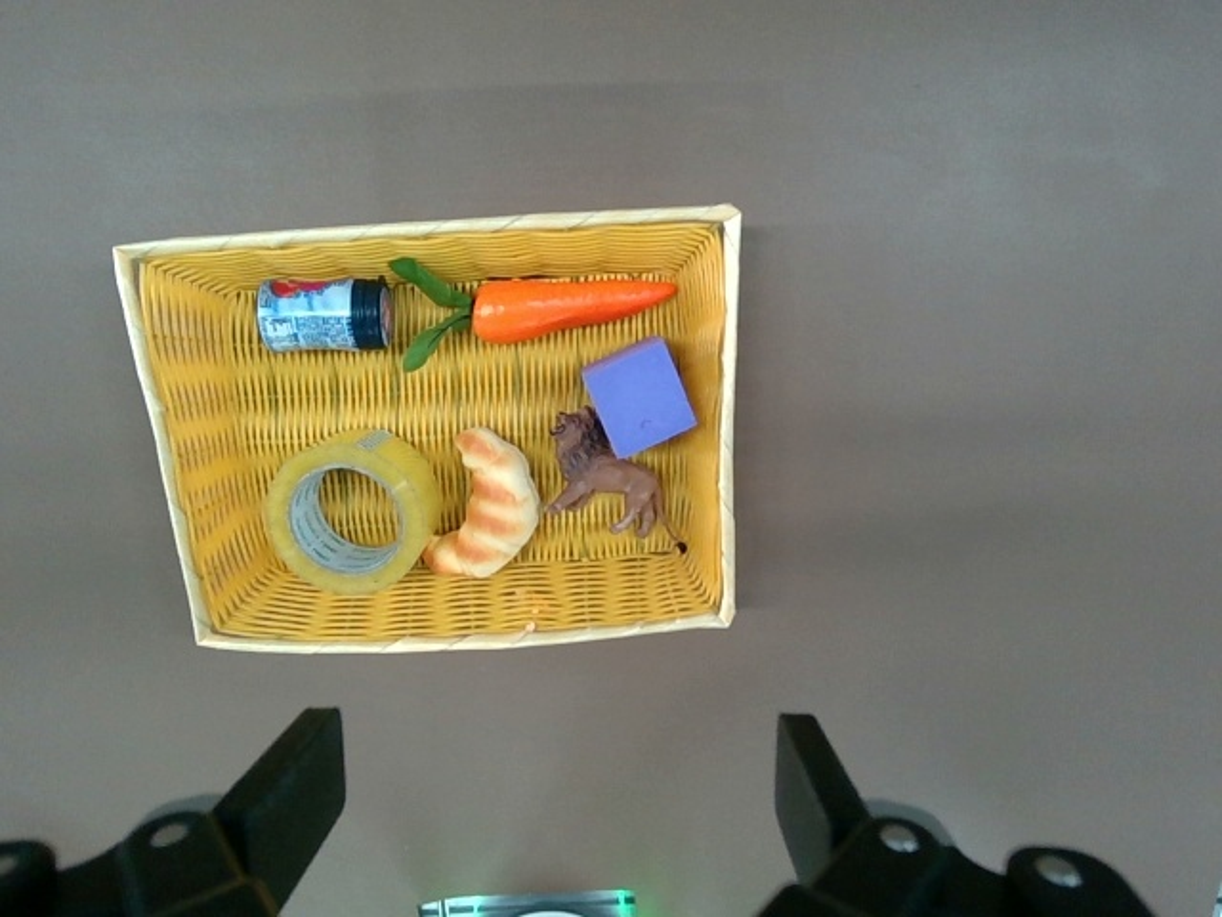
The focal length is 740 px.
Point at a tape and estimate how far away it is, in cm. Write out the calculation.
Position in the image: (413, 499)
Edge pixels: (304, 580), (400, 437)
Span in the image = √((400 − 304)² + (580 − 437)²) = 172 px
Actual span ≈ 12.2 cm
Distance from the camera = focal length × actual span ÷ span in the image = 740 × 12.2 ÷ 172 = 52.5 cm
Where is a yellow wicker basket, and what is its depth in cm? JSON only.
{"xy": [442, 226], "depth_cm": 45.7}
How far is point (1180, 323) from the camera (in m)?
0.56
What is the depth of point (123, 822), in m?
0.63
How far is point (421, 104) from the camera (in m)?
0.50
